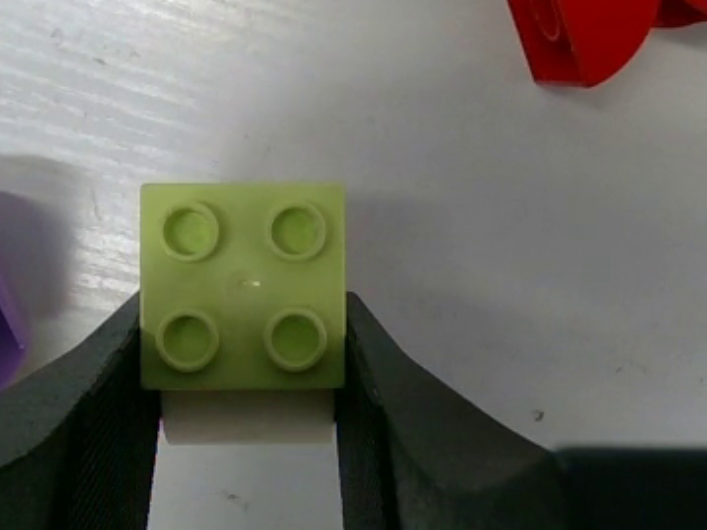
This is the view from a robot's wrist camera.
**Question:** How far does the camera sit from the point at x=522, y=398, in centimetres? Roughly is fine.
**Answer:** 19

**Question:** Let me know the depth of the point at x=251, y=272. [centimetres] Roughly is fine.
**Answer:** 12

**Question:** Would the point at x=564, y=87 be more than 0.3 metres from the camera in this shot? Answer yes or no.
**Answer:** no

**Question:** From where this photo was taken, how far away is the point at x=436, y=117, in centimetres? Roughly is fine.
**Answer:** 17

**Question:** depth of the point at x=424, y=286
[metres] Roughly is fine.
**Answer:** 0.18

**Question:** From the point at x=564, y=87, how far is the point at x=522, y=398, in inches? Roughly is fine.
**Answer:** 3

